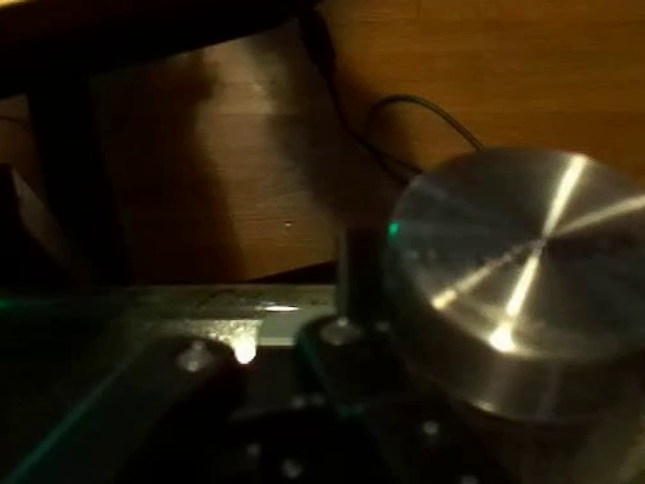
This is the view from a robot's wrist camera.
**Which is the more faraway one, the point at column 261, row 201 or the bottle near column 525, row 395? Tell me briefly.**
That's the point at column 261, row 201.

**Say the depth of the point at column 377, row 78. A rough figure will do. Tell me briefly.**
About 55 inches from the camera.

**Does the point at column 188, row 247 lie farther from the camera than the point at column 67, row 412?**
Yes.

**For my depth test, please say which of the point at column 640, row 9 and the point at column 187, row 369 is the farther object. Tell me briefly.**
My answer is the point at column 640, row 9.

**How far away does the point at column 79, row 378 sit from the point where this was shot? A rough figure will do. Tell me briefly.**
I'd estimate 13 inches.

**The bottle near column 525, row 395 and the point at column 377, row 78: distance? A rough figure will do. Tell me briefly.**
It comes to 51 inches.

